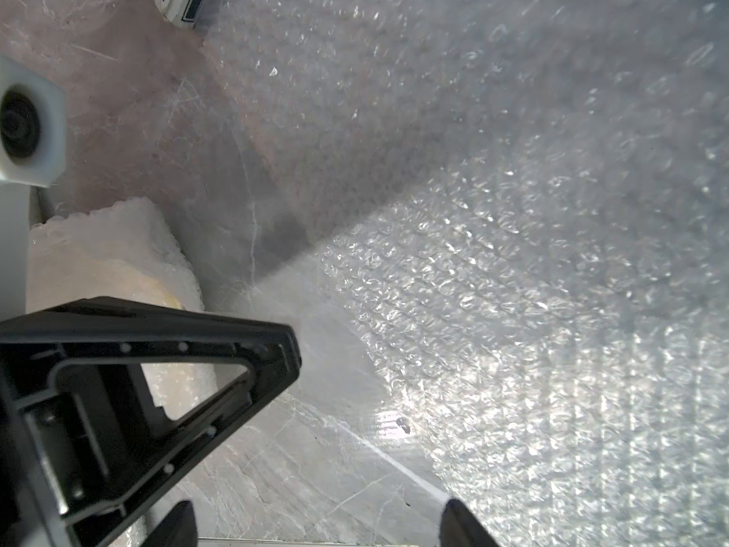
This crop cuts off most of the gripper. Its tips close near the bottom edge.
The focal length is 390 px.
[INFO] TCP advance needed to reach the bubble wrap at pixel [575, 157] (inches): 3
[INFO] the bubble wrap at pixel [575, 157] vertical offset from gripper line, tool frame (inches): up: 3
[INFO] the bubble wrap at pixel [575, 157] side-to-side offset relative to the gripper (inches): right: 4
